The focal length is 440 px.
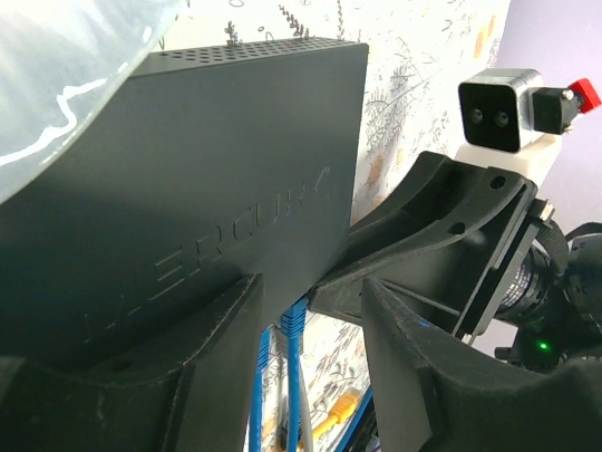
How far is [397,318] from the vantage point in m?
0.101

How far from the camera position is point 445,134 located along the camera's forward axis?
41.2 cm

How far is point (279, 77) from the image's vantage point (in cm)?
13.0

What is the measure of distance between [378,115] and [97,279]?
0.679ft

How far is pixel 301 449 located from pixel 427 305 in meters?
0.158

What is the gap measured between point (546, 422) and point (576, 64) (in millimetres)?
604

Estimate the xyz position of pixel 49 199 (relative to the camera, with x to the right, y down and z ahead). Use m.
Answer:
(-0.046, -0.005, 0.082)

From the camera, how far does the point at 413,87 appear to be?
300 mm

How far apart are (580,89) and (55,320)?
25.8cm

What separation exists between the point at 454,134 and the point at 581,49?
216 mm

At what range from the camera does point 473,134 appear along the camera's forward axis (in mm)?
262

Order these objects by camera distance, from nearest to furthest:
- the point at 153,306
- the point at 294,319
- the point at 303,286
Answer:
the point at 153,306
the point at 303,286
the point at 294,319

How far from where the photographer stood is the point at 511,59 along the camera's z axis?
1.787 ft

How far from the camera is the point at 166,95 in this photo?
9.8 centimetres

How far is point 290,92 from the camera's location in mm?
136

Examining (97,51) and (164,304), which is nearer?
(97,51)

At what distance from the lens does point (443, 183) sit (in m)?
0.253

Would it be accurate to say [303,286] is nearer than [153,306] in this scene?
No

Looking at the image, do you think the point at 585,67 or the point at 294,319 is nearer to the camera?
the point at 294,319

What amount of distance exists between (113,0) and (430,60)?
29.3 cm

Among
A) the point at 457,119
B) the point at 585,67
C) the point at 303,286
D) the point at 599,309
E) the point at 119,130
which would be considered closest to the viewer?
the point at 119,130

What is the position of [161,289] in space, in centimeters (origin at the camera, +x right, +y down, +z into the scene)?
(-3.6, 1.7, 11.4)

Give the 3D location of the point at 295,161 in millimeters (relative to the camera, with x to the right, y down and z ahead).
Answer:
(-2, -22, 151)
